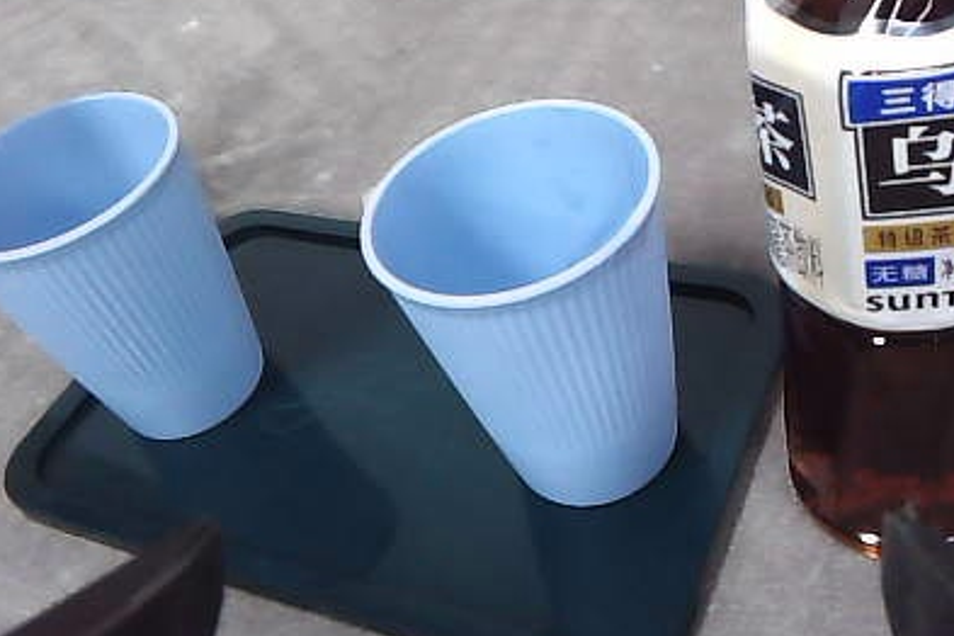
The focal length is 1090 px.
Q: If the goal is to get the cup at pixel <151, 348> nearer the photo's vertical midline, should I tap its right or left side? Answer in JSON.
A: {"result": "left"}
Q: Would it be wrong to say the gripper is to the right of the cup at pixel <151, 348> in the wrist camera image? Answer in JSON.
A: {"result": "no"}
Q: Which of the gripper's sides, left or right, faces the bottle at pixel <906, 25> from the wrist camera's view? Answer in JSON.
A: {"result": "right"}
